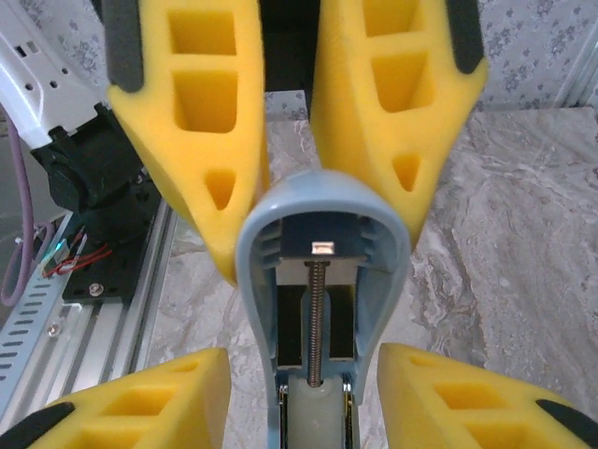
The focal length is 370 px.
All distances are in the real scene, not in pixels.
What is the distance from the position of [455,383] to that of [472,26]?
67 mm

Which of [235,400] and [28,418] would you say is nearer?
[28,418]

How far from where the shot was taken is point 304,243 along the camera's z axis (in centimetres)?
6.1

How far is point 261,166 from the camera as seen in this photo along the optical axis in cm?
6.1

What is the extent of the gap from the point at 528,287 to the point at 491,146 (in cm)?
27.3

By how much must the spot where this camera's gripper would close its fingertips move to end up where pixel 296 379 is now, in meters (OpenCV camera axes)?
(-0.002, 0.003, -0.002)

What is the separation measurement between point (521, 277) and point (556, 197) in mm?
165

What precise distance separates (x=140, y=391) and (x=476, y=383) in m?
0.066

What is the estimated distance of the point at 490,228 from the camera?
443 millimetres

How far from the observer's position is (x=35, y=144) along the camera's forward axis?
313 millimetres

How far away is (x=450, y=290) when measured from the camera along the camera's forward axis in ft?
1.249

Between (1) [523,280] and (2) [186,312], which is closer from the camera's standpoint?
(2) [186,312]

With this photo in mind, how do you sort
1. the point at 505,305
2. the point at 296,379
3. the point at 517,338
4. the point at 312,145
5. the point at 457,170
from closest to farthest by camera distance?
the point at 296,379
the point at 517,338
the point at 505,305
the point at 457,170
the point at 312,145

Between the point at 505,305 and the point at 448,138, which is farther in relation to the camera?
the point at 505,305

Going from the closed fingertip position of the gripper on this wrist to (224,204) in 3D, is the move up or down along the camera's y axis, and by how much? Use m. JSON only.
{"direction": "up", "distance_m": 0.039}

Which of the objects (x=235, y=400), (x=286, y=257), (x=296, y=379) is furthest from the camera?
(x=235, y=400)

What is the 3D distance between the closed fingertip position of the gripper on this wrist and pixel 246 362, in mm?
256

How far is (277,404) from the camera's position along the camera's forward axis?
0.298ft

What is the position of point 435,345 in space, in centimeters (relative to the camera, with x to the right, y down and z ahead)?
(12.6, 11.2, 33.8)

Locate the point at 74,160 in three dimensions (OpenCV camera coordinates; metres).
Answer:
(-0.198, -0.056, 0.316)

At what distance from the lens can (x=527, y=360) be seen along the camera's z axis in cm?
32.6

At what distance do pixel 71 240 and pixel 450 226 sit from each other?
1.491 ft

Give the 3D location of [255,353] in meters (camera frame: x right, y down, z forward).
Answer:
(-0.041, 0.118, 0.334)

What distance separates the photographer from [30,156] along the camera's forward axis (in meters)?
0.558

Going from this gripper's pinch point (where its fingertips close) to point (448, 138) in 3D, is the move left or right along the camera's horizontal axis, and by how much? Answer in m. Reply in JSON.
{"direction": "right", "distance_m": 0.025}

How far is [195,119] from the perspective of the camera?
0.223 ft
